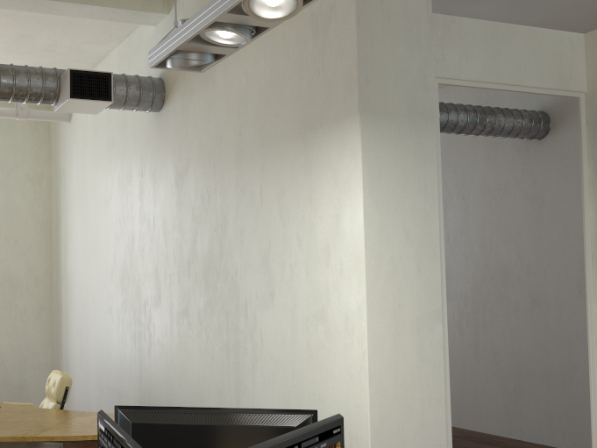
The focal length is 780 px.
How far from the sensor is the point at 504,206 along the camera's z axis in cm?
1012

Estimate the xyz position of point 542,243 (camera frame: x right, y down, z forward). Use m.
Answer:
(2.68, 0.23, 9.66)

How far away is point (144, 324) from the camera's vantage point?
7421 mm

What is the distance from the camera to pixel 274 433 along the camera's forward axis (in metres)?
2.98

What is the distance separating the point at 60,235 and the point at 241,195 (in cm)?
501

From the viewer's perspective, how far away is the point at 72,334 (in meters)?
9.51

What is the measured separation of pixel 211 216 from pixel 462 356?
5.43 m

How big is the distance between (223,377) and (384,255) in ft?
6.41

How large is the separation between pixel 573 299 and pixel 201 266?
15.5ft

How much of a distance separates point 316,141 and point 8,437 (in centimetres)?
298

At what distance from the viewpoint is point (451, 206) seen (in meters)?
10.9

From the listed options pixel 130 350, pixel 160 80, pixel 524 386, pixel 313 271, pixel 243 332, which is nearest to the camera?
pixel 313 271

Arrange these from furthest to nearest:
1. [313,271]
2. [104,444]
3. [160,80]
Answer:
[160,80] → [313,271] → [104,444]

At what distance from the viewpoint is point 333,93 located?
4903 millimetres

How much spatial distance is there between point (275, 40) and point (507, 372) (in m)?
6.01

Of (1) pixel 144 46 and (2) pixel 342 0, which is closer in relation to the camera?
(2) pixel 342 0

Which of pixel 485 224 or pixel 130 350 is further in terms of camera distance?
pixel 485 224

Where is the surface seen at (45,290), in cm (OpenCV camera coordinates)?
(-346, 91, 1033)

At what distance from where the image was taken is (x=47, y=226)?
10.4 metres

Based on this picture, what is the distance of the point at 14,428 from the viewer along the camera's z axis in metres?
5.60

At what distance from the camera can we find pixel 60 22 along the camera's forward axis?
7.39 meters

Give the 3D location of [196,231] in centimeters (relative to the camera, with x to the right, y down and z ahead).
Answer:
(-84, 6, 647)

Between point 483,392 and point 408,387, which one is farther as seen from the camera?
point 483,392
